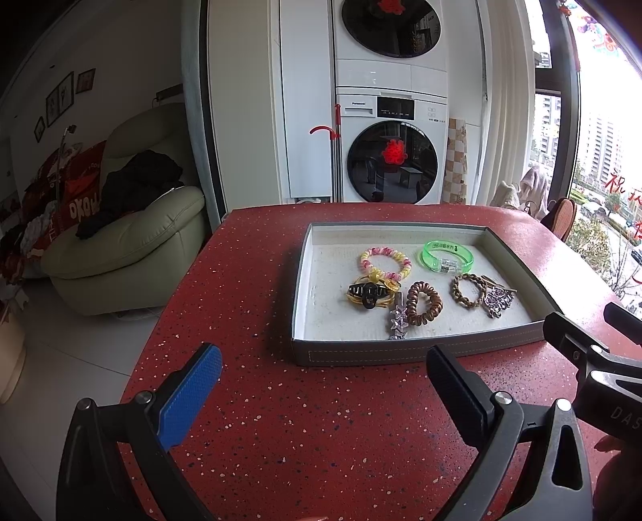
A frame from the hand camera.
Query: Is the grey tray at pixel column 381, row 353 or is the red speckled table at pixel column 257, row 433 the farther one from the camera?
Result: the grey tray
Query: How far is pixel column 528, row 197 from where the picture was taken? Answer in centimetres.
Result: 68.4 centimetres
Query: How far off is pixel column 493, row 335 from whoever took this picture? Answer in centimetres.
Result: 17.4 centimetres
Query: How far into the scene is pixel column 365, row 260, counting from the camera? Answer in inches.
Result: 11.9 inches
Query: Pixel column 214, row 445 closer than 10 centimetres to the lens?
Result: no
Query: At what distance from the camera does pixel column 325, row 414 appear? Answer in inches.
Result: 6.4 inches
